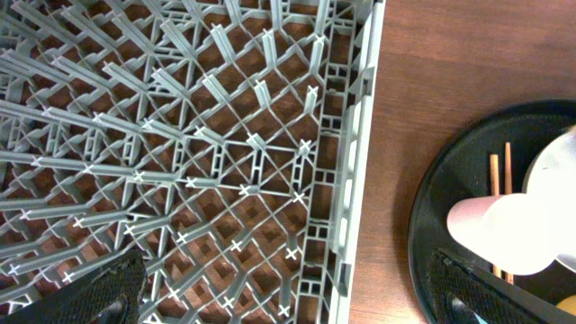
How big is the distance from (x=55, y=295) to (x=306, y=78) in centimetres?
34.6

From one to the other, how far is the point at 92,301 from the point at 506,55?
492mm

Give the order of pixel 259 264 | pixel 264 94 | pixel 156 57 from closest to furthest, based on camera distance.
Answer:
pixel 264 94, pixel 259 264, pixel 156 57

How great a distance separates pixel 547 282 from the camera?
0.36 metres

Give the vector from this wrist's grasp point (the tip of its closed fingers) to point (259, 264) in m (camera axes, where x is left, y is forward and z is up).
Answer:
(0.033, 0.250, -0.086)

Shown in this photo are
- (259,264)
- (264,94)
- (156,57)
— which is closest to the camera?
(264,94)

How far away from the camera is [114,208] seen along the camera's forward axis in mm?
366

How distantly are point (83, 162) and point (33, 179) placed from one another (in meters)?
0.09

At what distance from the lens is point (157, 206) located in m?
0.36

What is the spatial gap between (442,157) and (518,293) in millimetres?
332

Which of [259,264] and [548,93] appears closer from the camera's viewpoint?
[259,264]

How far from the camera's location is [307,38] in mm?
367

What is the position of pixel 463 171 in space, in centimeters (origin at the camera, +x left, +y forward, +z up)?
(-22.1, 36.9, -1.1)

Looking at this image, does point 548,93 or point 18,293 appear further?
point 548,93

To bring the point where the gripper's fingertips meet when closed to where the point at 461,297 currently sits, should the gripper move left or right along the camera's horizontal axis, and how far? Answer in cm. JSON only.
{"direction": "right", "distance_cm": 4.8}

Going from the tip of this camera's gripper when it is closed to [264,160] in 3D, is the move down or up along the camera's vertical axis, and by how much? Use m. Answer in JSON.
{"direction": "up", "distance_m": 0.036}

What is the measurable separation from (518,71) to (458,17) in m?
0.11

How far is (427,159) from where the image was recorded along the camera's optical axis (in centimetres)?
37.5

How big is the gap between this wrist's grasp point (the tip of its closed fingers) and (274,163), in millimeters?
266

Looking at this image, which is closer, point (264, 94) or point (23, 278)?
point (264, 94)

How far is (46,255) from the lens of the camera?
32.1 cm

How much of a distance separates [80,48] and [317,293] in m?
0.44

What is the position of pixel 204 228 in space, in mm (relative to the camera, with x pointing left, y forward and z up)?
(99, 344, -77)

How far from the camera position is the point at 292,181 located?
357 mm

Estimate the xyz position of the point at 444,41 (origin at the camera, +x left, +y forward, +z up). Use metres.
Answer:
(-0.207, 0.386, 0.161)

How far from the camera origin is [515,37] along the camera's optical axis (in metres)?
0.39

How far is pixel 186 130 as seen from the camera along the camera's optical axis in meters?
0.36
